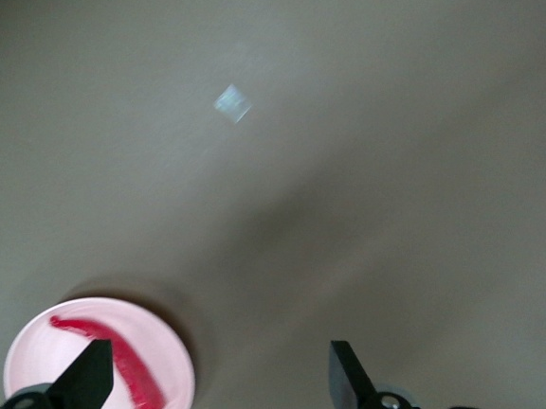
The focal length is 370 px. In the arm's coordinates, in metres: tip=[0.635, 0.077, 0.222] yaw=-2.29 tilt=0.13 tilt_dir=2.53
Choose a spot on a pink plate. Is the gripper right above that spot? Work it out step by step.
Pink plate: at (44, 349)
Spot straight below the gripper: (232, 221)
Offset right in the image ≈ -0.213 m
Offset up in the image ≈ -0.139 m
Image right, in the arm's axes = (cos(yaw), sin(yaw)) = (cos(-2.29), sin(-2.29)) = (-0.659, -0.752)
Image up, in the arm's axes = (-sin(yaw), cos(yaw)) = (0.752, -0.659)
Move = offset right × image right + offset up × image up = -0.213 × (-0.659, -0.752) + (-0.139) × (0.752, -0.659) = (0.036, 0.252) m
New position = tip + move = (0.635, 0.077) + (0.036, 0.252) = (0.671, 0.329) m
Length of the move = √(0.036² + 0.252²) = 0.255 m
Lined up (within 0.02 m)? 0.255 ≥ 0.02, so no
